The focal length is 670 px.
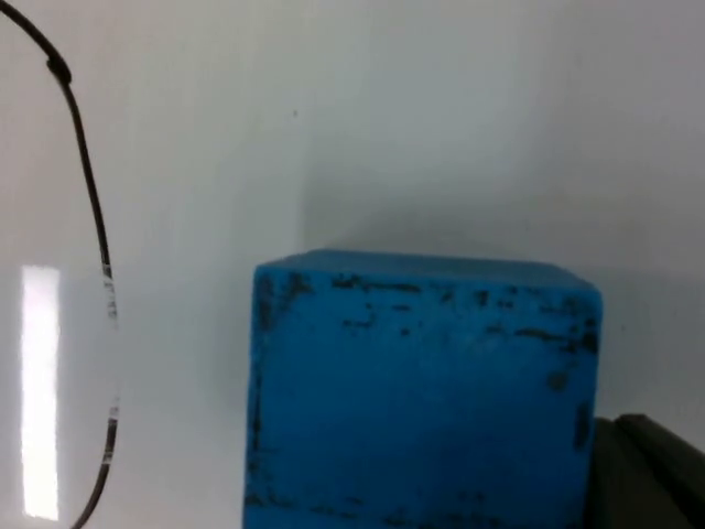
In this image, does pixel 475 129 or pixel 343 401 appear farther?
pixel 475 129

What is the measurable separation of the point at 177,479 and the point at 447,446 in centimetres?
8.7

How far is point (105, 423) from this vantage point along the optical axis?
0.16 meters

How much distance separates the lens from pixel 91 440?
0.535 ft

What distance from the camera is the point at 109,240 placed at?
158mm

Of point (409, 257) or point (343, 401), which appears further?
point (409, 257)

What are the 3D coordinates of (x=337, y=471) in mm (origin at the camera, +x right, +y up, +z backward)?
(-2, -28, -100)

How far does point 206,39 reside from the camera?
15.1 centimetres

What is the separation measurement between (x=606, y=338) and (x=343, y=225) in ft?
0.20

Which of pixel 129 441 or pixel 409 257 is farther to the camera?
pixel 129 441

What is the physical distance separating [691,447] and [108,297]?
0.12 m

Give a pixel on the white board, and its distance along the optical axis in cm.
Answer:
(387, 122), 14.6 cm

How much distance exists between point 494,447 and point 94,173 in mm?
112

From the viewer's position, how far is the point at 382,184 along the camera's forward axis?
0.481 feet

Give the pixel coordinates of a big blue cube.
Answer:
(424,391)

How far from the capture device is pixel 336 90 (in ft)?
0.48

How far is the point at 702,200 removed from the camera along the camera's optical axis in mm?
136

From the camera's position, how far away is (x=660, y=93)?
136 mm

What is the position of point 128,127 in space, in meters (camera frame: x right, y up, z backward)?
(-0.051, 0.036, -0.155)
